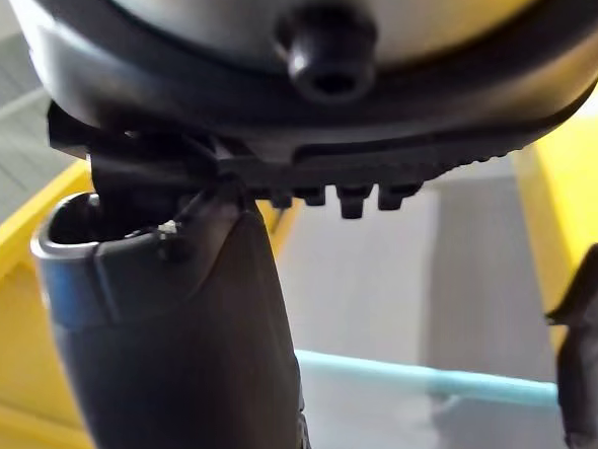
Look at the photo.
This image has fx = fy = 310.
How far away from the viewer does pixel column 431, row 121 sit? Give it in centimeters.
6 centimeters
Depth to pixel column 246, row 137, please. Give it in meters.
0.06 meters
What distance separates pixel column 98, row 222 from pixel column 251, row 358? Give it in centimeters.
4 centimeters
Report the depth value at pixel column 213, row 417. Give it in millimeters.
60 millimeters
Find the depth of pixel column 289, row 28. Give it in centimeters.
5 centimeters
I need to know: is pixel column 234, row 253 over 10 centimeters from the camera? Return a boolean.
false
